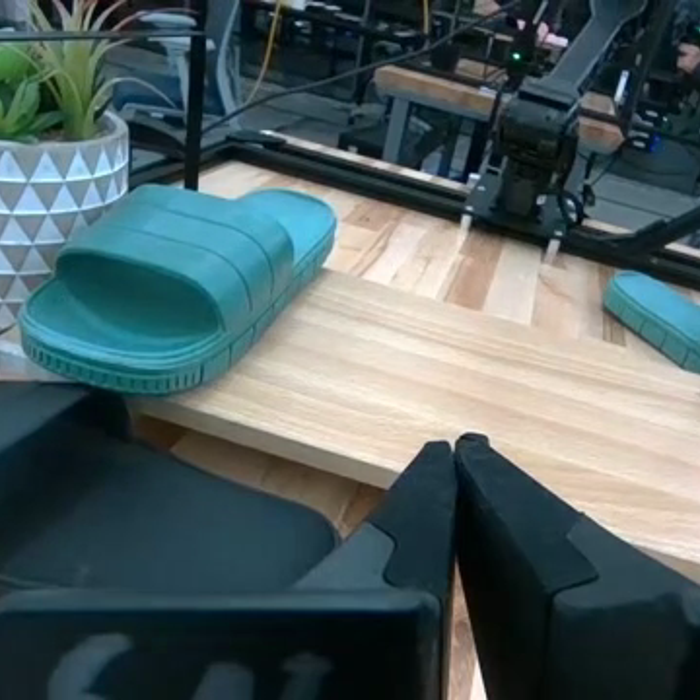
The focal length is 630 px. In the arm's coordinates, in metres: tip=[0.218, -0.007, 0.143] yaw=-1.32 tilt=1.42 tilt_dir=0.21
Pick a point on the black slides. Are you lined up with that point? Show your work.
Black slides: pixel (16, 516)
Where the gripper would land, going straight down: below the picture
Error right in the picture ≈ -0.125 m
Error up in the picture ≈ 0.091 m
Picture right, in the arm's axes = (cos(yaw), sin(yaw)) = (cos(-1.32), sin(-1.32)) = (0.248, -0.969)
Picture up, in the arm's axes = (-sin(yaw), cos(yaw)) = (0.969, 0.248)
Move = error right * picture right + error up * picture up = -0.125 * (0.248, -0.969) + 0.091 * (0.969, 0.248) = (0.057, 0.144) m
Target = tip + move = (0.218, -0.007) + (0.057, 0.144) = (0.275, 0.137) m
Length of the move = sqrt(0.057^2 + 0.144^2) = 0.155 m
Lined up (within 0.02 m)? 0.155 >= 0.02, so no
